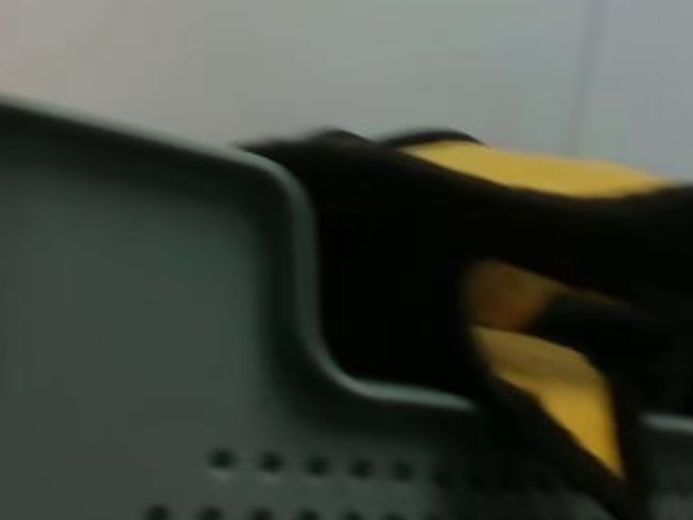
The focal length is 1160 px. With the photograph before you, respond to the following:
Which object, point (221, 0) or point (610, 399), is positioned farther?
point (221, 0)

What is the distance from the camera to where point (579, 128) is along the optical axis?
2.113 feet

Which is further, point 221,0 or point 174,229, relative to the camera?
point 221,0

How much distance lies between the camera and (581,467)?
0.239 meters

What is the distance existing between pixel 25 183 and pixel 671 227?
12.7 centimetres

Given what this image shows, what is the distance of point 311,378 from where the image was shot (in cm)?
21.5

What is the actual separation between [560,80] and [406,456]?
434 millimetres

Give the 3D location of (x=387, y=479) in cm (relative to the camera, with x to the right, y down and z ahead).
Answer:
(0.8, 4.3, 23.2)

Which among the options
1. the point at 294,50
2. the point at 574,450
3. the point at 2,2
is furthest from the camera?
the point at 294,50

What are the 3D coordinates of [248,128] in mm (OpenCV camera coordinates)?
(-44, -58, 513)

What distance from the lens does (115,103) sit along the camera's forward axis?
473mm

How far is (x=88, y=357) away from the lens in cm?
19.2

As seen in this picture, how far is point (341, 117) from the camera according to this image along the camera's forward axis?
544 mm

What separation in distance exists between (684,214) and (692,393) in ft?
0.318

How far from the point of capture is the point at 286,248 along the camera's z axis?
0.206 meters

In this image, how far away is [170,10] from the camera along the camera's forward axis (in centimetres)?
48.4

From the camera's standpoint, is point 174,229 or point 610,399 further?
point 610,399

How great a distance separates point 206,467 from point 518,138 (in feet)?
1.435

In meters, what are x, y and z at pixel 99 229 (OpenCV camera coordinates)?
(-0.040, -0.005, 0.190)

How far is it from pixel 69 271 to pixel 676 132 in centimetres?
56.8

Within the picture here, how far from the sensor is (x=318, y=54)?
0.531m

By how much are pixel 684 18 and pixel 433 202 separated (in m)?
0.517

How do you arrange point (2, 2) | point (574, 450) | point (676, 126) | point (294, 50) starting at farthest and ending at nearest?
point (676, 126) > point (294, 50) > point (2, 2) > point (574, 450)
